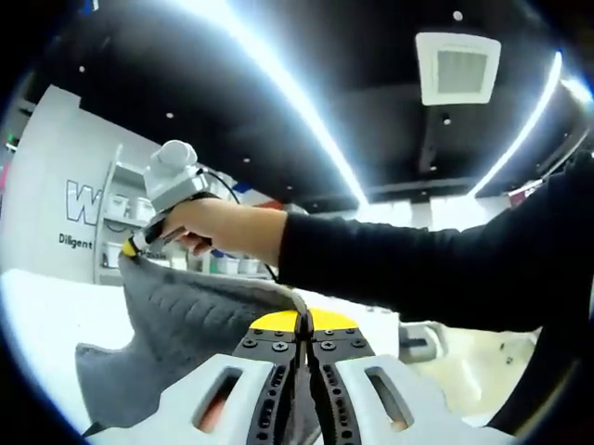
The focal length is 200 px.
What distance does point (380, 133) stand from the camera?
259.3 cm

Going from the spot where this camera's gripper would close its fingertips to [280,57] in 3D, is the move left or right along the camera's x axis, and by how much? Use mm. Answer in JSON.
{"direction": "left", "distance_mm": 187}

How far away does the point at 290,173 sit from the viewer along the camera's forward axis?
155.98 inches

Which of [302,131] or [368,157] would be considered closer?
[302,131]

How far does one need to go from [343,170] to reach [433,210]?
9.893ft

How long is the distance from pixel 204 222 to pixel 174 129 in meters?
2.994

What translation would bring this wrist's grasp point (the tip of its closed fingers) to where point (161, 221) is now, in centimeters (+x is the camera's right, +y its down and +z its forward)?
(-18.8, -5.2, 9.7)

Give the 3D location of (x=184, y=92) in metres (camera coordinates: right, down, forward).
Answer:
(-1.368, -1.541, 1.644)

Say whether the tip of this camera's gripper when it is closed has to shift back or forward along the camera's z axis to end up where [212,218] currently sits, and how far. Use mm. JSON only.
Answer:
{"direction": "forward", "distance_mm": 76}

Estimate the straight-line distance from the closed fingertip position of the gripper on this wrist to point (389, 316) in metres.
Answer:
0.605

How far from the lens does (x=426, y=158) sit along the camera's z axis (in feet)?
9.749

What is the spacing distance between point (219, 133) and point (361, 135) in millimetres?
2150

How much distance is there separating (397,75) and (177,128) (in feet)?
9.662

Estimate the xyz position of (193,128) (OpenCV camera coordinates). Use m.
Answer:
(-1.543, -1.365, 2.318)

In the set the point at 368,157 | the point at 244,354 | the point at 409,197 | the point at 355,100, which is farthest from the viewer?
the point at 409,197

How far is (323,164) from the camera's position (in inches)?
141.73

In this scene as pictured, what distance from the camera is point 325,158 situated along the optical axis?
336.7 centimetres

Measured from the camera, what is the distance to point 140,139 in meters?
2.043

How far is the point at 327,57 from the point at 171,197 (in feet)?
6.714

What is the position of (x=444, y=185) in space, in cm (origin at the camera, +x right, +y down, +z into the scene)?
(364.7, -91.9, 392.1)

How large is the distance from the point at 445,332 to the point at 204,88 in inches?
112.91

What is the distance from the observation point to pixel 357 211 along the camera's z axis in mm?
5906

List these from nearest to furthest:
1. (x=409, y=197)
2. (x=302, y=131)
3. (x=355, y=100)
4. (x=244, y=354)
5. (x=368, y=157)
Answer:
(x=244, y=354), (x=355, y=100), (x=302, y=131), (x=368, y=157), (x=409, y=197)

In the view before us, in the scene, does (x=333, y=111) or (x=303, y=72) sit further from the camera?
(x=333, y=111)

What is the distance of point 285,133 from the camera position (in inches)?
106.26

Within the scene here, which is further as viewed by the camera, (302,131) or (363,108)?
(302,131)

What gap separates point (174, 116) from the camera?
6.519ft
